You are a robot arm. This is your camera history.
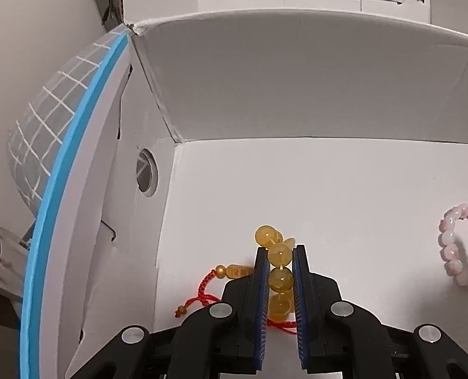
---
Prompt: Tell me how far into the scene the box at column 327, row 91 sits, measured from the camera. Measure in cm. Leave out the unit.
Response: 19.1

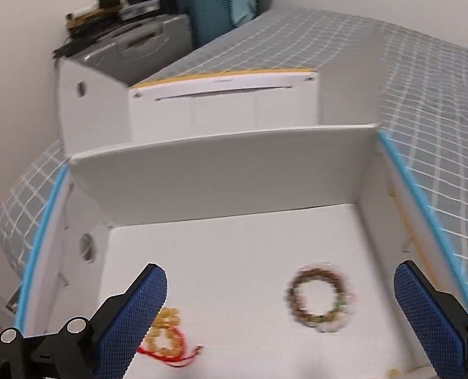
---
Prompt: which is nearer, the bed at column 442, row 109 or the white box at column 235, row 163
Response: white box

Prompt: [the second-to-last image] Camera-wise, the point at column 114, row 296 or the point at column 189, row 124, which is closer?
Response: point at column 114, row 296

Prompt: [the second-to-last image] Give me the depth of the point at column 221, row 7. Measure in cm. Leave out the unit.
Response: 33.2

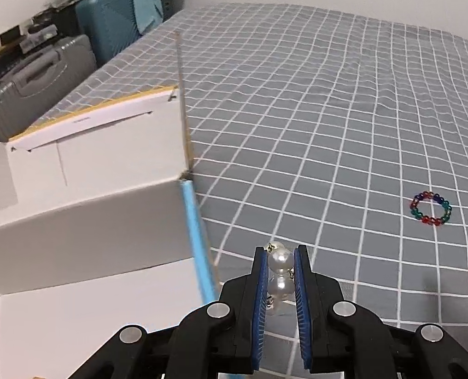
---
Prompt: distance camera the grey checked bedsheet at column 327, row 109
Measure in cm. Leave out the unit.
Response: 51.9

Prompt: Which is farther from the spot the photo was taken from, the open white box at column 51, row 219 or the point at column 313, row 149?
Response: point at column 313, row 149

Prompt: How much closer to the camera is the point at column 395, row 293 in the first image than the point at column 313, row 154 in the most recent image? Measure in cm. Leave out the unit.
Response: 25.4

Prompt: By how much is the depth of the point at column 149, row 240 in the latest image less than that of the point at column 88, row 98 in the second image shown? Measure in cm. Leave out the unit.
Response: 6.2

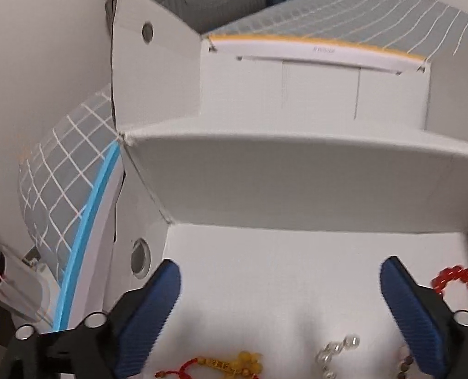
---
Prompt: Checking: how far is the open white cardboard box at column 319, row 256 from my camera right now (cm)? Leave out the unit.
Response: 24.8

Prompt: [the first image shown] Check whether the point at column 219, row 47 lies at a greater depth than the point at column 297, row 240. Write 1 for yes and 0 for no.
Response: 0

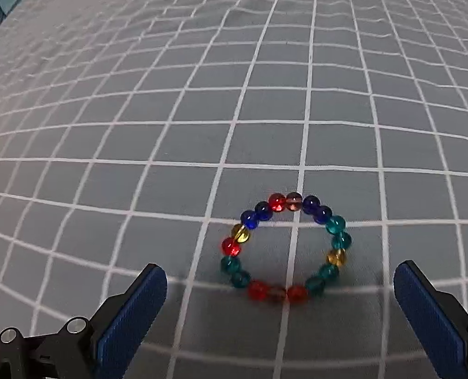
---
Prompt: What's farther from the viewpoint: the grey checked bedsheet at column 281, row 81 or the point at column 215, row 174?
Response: grey checked bedsheet at column 281, row 81

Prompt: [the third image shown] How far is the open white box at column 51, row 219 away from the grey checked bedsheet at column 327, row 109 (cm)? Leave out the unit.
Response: 49.7

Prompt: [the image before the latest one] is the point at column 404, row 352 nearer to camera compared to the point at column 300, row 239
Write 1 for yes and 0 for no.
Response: 1

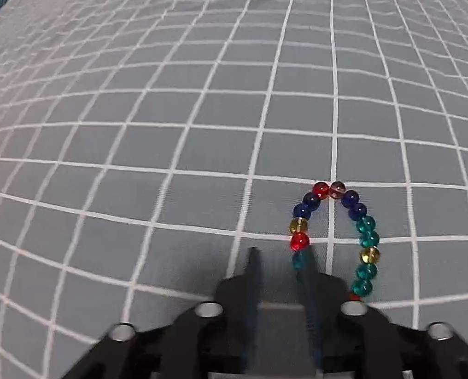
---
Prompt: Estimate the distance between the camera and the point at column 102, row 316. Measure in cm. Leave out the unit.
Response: 13.3

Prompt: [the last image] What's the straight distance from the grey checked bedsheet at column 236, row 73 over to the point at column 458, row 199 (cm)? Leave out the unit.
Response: 19.5

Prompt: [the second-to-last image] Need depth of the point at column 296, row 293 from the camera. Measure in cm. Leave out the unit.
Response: 12.9

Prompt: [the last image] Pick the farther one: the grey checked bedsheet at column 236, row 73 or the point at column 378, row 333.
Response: grey checked bedsheet at column 236, row 73

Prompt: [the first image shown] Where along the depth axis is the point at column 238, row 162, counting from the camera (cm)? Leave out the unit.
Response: 23.5

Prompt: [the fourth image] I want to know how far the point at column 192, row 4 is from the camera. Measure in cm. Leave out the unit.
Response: 61.1

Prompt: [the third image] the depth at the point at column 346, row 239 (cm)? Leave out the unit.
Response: 30.7

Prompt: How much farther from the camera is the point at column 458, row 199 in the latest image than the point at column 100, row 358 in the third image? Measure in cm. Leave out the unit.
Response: 8.9

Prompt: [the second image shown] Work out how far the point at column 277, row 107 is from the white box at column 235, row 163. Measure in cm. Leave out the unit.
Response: 23.7

